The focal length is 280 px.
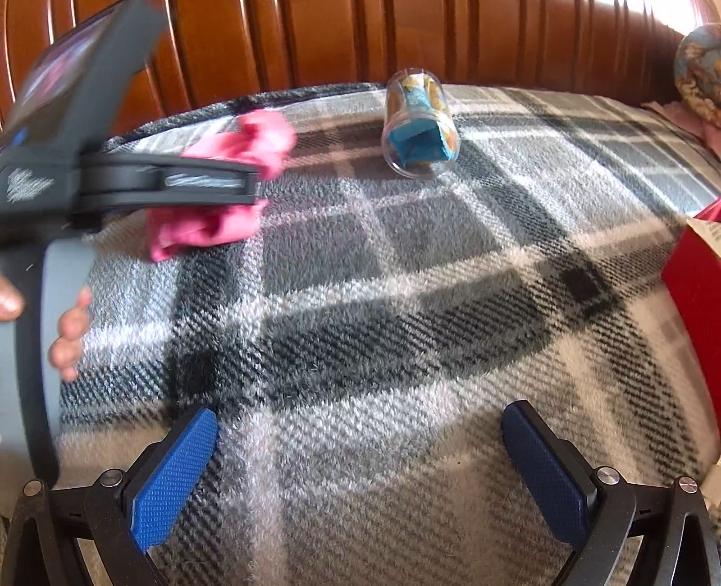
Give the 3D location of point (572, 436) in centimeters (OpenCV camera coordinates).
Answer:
(8.0, 5.5, 7.8)

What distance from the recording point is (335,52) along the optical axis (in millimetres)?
270

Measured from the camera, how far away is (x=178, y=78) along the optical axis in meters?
0.227

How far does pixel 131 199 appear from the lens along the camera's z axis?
0.090 metres

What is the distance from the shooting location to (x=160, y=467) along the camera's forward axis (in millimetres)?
53

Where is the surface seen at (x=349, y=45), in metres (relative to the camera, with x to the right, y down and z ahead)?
(-0.016, -0.317, 0.267)

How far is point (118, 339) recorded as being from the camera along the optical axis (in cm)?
10.7

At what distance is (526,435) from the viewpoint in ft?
0.239

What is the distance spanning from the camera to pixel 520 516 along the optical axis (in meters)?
0.065

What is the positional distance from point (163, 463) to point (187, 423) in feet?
0.069

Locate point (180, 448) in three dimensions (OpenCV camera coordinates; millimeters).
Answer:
(-55, 47, 65)

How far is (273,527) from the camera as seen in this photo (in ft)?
0.225

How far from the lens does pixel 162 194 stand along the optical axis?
0.103 metres
